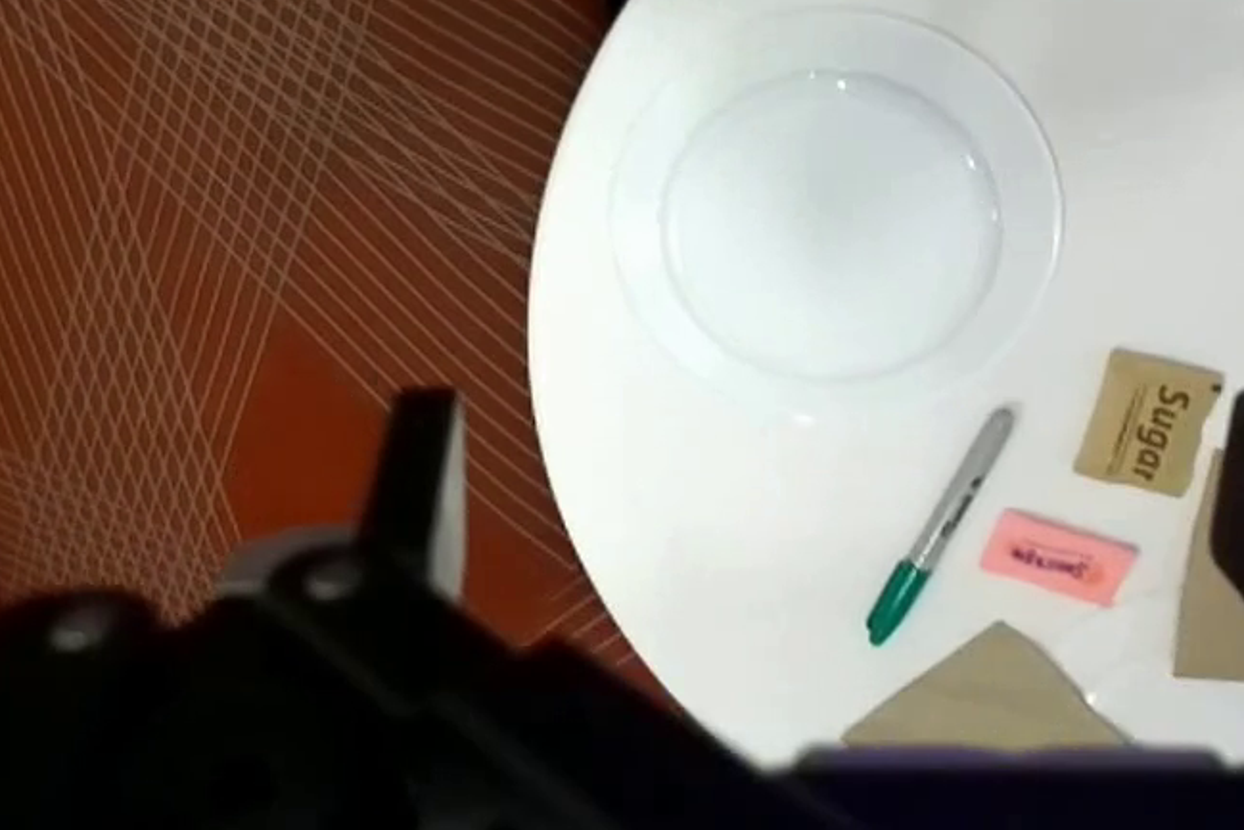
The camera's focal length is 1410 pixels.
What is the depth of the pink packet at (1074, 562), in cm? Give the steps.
Real span ≈ 6.3 cm
Opposite edges: (989, 536), (1124, 578)
Span in the image = √((1124 - 989)² + (578 - 536)²) = 141 px
Depth = focal length · real span / span in the image = 1410 · 6.3 / 141 = 63.0 cm
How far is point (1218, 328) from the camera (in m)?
0.587
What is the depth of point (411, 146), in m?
0.898
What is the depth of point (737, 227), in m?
0.599
